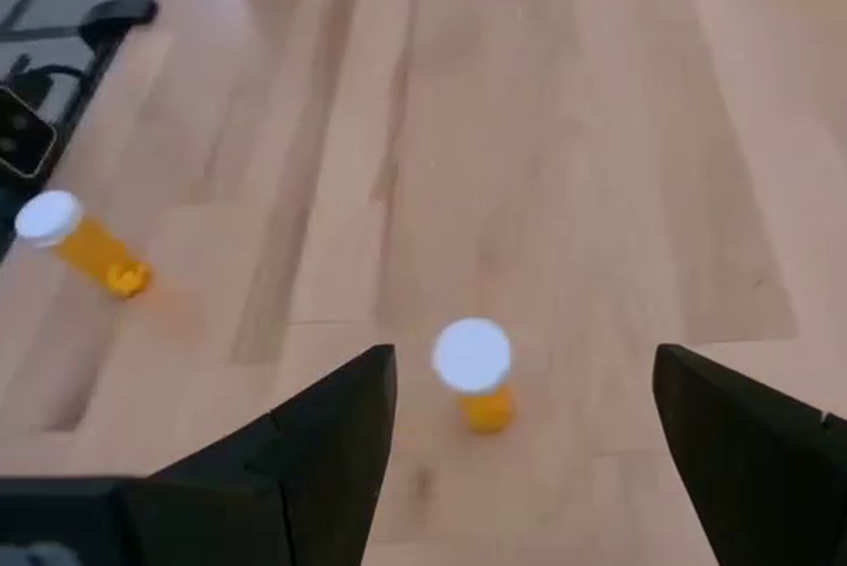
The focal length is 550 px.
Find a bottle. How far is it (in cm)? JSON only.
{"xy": [54, 225], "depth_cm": 23.8}
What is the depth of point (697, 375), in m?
0.089
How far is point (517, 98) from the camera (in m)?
0.329
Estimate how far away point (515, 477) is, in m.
0.219
